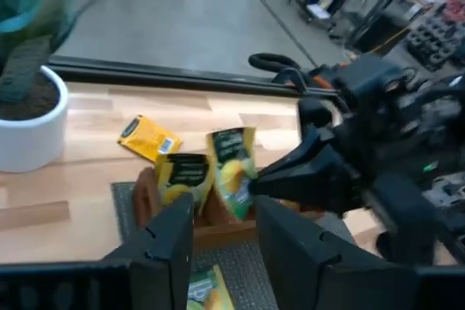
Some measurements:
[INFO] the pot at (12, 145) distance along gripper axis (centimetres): 15
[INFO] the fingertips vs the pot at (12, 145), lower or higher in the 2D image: lower
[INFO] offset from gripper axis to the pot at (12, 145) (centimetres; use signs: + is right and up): (-19, -2)
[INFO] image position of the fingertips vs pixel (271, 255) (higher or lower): higher
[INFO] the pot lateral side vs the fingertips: left
